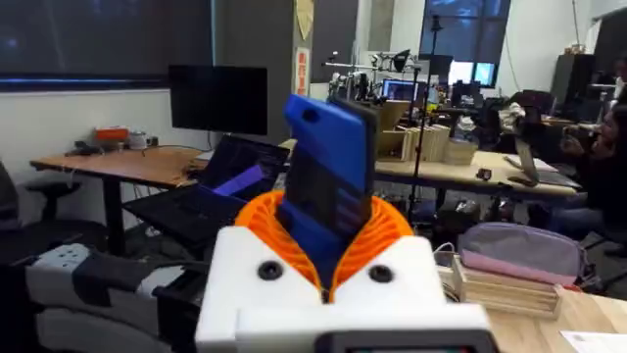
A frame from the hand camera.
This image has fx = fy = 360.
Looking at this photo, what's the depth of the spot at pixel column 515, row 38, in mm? 4938 millimetres
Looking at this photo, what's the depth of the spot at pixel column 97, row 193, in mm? 2043 millimetres
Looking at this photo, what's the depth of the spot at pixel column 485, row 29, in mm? 4952 millimetres
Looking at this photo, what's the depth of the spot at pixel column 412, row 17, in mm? 5124 millimetres
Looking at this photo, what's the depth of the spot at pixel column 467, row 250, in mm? 723 millimetres
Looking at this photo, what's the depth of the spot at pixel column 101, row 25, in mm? 2018 millimetres
